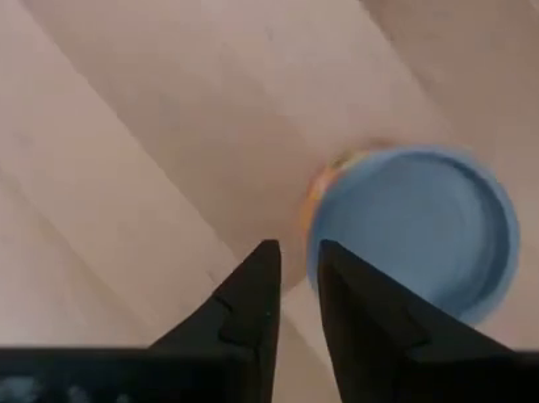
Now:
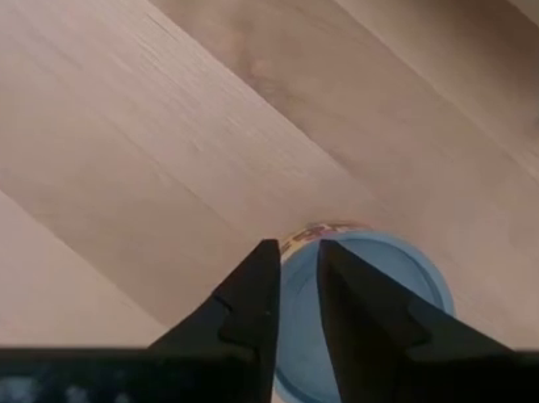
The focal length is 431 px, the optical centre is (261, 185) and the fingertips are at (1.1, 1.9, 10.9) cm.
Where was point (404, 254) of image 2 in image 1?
[467, 171]
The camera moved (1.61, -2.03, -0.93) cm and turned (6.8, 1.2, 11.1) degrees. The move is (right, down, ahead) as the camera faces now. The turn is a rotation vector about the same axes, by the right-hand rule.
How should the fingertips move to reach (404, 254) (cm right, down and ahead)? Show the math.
In image 1: (467, 171)
Lens distortion: small
Without the rotation = (467, 171) rotated by (-6.8, -1.2, -11.1) degrees = (454, 184)
Parallax in y = 184 - 254 = -70 px
Pixels from centre = 184 - 185 = -1 px
Depth = (focal length * move down - pixels from centre * move ahead) / parallax = (431 * (-2.03) - (-1) * (-0.93)) / (-70) = (-874.93 - 0.93) / (-70) = -875.86 / (-70) = 12.5 cm
Right of the camera = (x - centre x) * depth / focal length = (404 - 261) * 12.5 / 431 = 4.1 cm
Down from the camera = (y - centre y) * depth / focal length = (254 - 185) * 12.5 / 431 = 2.0 cm
Offset = (right, down, depth) - fingertips = (4.1, 2.0, 12.5) - (1.1, 1.9, 10.9) = (3.0, 0.1, 1.6) cm
If I closed now, would that point be between the fingertips? maybe
